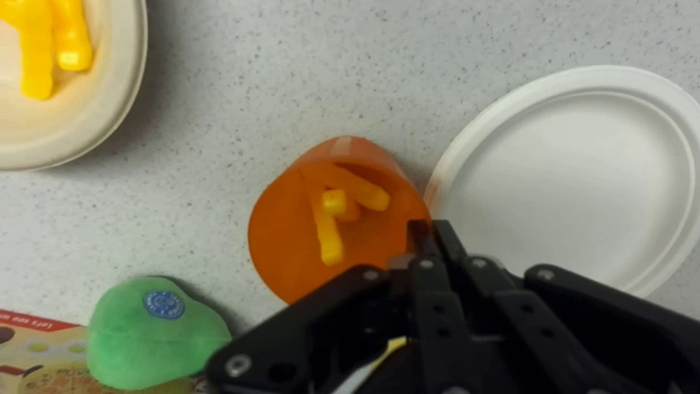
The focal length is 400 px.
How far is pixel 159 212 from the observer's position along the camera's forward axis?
24.8 cm

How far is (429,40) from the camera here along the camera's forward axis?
0.711 ft

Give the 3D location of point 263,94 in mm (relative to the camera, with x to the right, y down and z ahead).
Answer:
(-49, -57, 223)

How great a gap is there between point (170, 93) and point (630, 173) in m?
0.285

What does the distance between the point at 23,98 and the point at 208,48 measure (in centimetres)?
9.8

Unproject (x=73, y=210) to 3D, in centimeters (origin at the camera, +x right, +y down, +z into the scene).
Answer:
(-17.0, 0.8, 24.5)

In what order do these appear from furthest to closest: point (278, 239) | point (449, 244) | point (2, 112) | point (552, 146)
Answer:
point (552, 146) > point (2, 112) > point (278, 239) > point (449, 244)

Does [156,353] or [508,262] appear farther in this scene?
[508,262]

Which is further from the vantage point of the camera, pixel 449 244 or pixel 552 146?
pixel 552 146

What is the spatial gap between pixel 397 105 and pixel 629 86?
126 millimetres

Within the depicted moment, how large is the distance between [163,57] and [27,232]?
0.476ft

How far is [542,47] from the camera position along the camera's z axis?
0.222m

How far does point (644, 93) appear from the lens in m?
0.221

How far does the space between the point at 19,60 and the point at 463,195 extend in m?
0.256

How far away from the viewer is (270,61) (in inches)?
8.50

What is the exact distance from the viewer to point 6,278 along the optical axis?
26.2 cm

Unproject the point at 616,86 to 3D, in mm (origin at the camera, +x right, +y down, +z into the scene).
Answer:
(144, -60, 219)

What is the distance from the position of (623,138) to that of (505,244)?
9.7 cm

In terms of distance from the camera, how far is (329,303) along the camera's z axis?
0.350 feet

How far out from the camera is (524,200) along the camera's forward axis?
26.3 cm

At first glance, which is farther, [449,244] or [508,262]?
[508,262]

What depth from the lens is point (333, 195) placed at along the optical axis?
0.173 m

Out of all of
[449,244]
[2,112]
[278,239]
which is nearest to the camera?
[449,244]
